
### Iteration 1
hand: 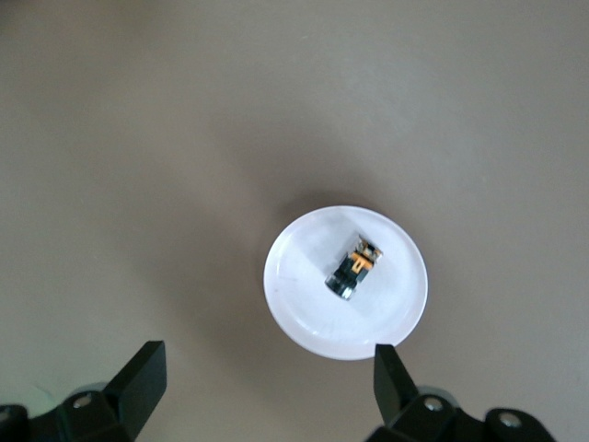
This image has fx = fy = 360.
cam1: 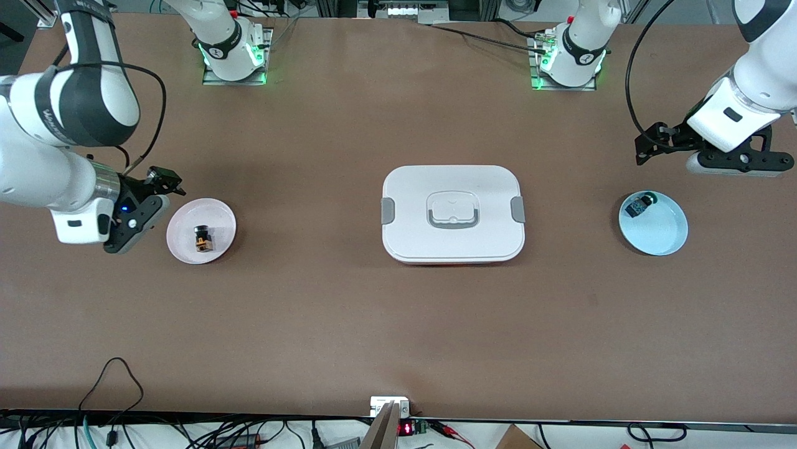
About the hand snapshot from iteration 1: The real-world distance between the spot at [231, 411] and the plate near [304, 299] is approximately 0.205 m.

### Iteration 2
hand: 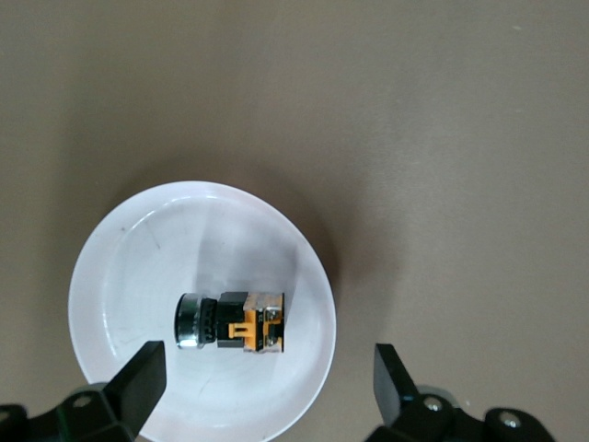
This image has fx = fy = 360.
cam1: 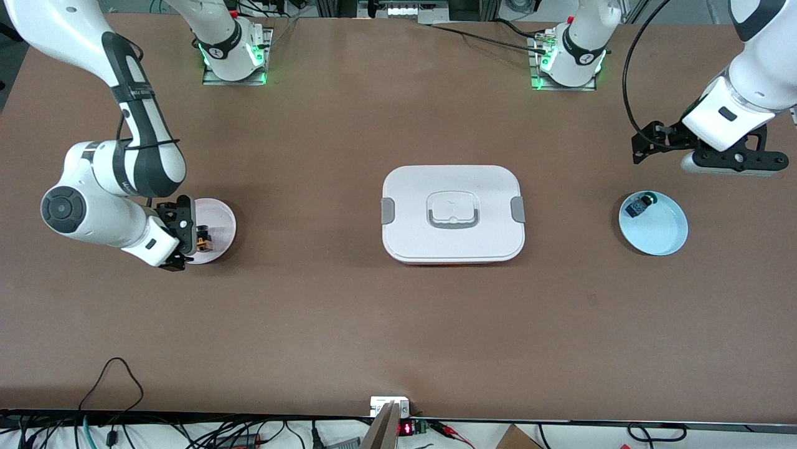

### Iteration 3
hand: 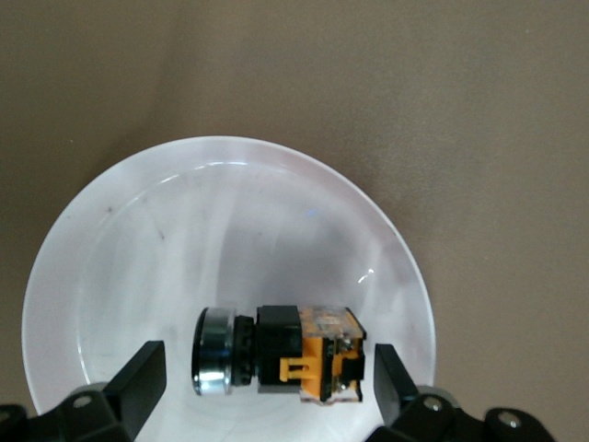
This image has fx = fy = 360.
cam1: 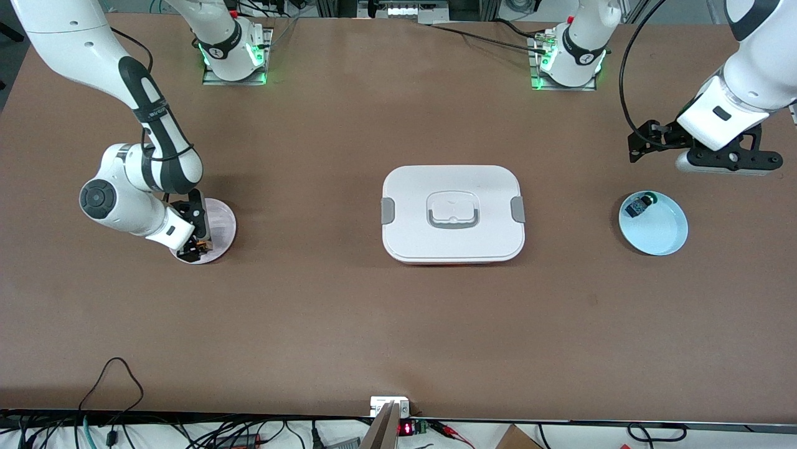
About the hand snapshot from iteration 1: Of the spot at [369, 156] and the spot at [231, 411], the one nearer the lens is the spot at [369, 156].
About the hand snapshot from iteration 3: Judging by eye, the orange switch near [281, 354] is 0.137 m from the camera.
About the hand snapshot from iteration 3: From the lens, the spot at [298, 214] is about 0.166 m away.
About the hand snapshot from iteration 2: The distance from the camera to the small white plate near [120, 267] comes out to 0.256 m.
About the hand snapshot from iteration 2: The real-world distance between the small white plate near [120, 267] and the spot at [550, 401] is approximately 0.306 m.
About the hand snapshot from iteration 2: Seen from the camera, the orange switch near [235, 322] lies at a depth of 0.214 m.
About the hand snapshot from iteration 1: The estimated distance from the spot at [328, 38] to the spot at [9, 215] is 0.484 m.
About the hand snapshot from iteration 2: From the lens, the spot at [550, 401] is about 0.229 m away.
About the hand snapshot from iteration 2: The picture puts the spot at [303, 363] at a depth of 0.244 m.
